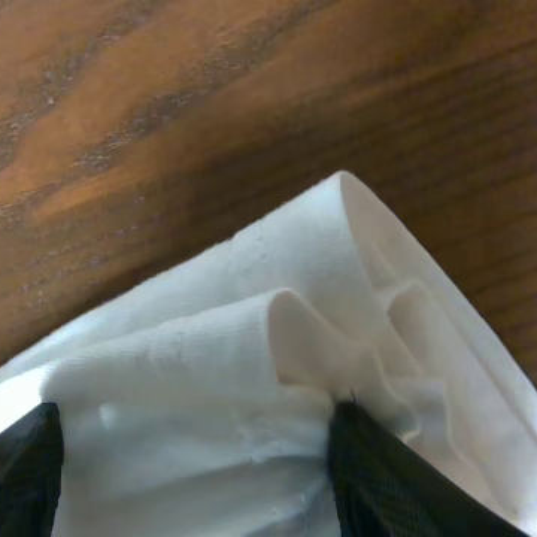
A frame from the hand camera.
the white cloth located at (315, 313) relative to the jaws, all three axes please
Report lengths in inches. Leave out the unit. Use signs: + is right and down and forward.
(+0.8, -1.0, +0.3)
